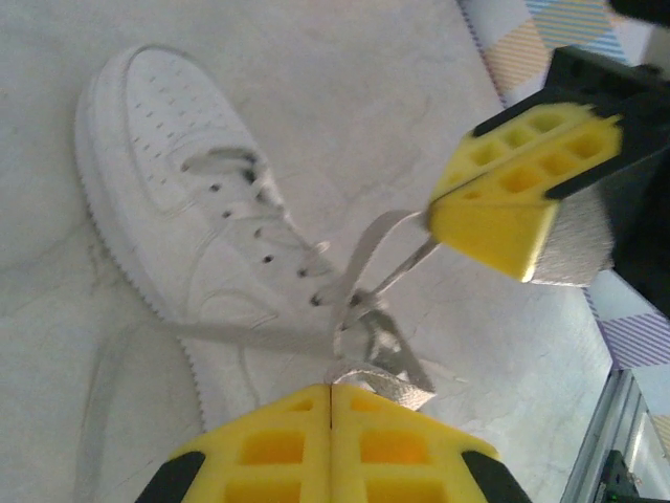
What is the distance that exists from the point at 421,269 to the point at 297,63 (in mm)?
213

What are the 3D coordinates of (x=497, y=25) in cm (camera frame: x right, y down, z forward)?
(29.7, -40.0, 71.7)

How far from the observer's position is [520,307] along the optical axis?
492mm

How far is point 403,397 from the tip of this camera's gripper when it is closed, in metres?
0.06

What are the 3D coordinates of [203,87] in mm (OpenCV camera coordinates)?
(-63, -84, 207)

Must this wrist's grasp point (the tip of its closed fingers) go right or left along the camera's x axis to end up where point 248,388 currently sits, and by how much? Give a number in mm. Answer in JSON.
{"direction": "left", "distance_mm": 32}

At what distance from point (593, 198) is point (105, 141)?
194 mm

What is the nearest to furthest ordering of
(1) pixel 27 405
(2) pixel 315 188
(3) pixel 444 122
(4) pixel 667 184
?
(4) pixel 667 184
(1) pixel 27 405
(2) pixel 315 188
(3) pixel 444 122

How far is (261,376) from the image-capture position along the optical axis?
0.16 metres

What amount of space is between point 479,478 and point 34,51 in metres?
0.27

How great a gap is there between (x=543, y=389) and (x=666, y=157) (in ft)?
1.34

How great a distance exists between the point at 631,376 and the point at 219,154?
80.0 cm

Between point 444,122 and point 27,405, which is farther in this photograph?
point 444,122

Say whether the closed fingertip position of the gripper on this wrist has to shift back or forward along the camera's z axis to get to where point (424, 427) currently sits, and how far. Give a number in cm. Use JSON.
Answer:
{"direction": "back", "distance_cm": 2.2}

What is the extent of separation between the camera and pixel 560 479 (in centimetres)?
43.3

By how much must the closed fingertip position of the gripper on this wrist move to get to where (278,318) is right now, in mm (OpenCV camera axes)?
(-20, -10, 65)

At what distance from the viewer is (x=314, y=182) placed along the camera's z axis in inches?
12.63

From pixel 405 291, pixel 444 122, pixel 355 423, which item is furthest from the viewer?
pixel 444 122

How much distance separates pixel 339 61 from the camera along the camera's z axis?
0.40 m

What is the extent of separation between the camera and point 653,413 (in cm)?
69.2

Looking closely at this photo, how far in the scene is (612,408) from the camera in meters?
0.60

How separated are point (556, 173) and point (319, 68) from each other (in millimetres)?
288

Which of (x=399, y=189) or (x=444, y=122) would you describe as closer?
(x=399, y=189)

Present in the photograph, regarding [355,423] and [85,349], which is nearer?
[355,423]

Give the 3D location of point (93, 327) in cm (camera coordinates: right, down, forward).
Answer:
(-11.1, 3.5, 19.2)

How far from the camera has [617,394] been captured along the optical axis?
0.63 meters

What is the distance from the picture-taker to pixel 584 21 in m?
0.63
